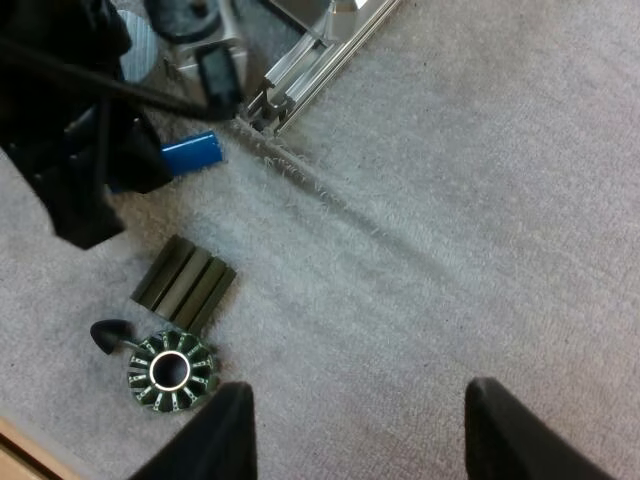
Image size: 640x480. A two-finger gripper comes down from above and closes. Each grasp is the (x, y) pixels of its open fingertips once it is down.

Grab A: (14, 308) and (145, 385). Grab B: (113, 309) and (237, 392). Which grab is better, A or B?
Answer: B

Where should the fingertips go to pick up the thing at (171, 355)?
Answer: [[115, 316], [237, 333]]

